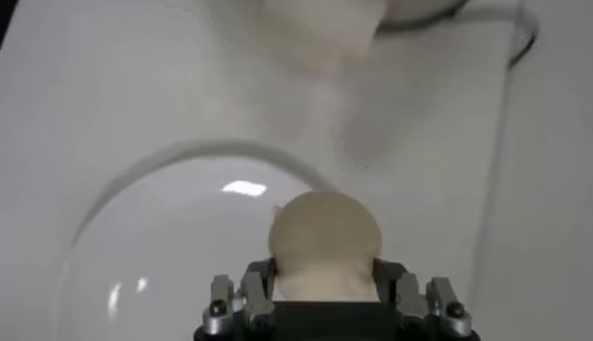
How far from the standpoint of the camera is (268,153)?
0.426 meters

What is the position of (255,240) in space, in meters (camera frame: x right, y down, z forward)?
(-0.047, 0.081, 0.410)

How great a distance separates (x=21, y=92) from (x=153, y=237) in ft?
0.660

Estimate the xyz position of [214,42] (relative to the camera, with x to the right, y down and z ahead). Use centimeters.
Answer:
(-9.6, -15.1, 42.8)

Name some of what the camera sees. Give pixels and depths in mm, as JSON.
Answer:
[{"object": "plate", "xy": [174, 265], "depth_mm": 391}]

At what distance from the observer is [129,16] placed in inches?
16.20

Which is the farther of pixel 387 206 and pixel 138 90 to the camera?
pixel 387 206

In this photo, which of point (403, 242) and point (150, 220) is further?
point (403, 242)

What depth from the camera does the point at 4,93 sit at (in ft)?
1.232

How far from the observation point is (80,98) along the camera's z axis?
1.279 ft

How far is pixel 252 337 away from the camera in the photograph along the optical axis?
0.139 metres

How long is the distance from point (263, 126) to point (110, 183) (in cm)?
17.8

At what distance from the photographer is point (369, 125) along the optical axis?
0.463 m

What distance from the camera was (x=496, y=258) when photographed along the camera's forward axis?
42.9 cm

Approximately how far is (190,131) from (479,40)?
0.427 metres

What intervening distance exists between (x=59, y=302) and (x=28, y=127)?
0.596ft

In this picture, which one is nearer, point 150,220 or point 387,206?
point 150,220

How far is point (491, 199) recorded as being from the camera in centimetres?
47.0
